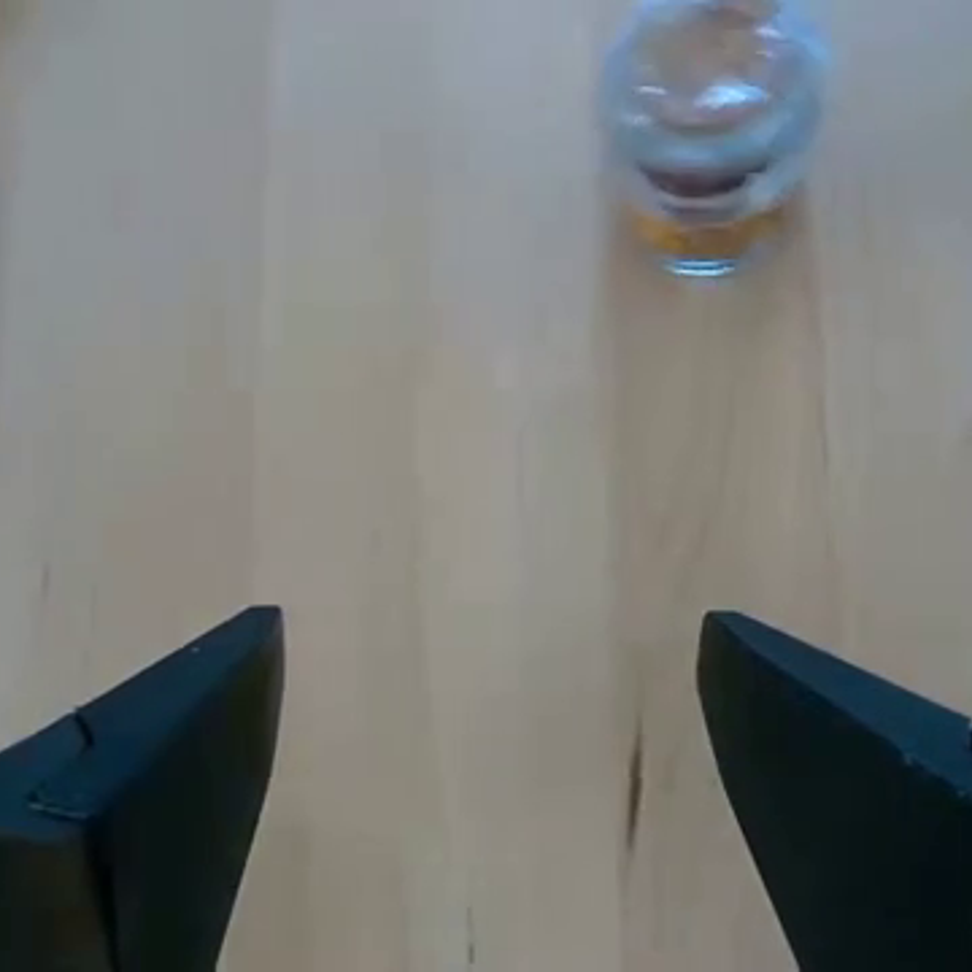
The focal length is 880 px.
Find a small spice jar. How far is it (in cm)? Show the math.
Location: (714, 66)
Edges: (606, 137), (811, 137)
Apparent size = 811 - 606 = 205 px
Real size ≈ 3.7 cm
Depth = focal length * real size / apparent size = 880 * 3.7 / 205 = 15.9 cm
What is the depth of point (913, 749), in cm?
6.9
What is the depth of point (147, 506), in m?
0.244
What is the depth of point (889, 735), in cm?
7.1
